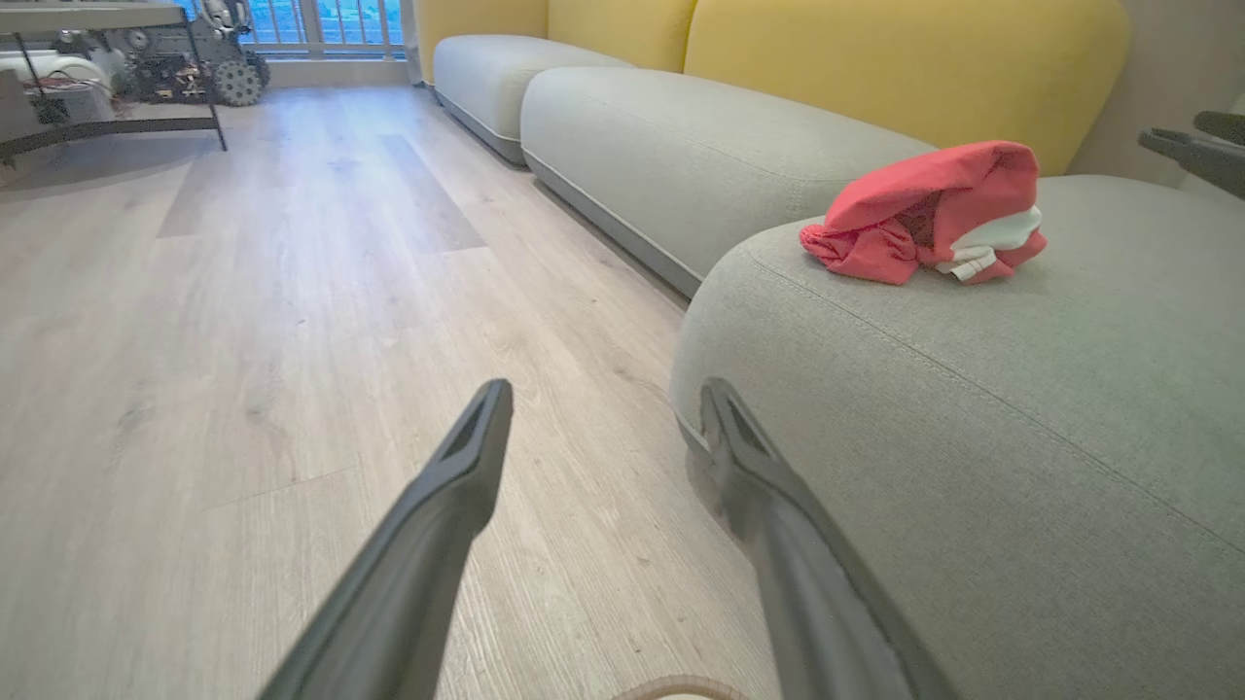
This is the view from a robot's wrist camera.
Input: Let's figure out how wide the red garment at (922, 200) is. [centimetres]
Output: ~9.4 centimetres
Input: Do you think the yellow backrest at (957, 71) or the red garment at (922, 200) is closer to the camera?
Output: the red garment
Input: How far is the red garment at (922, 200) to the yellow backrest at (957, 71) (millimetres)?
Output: ~846 millimetres
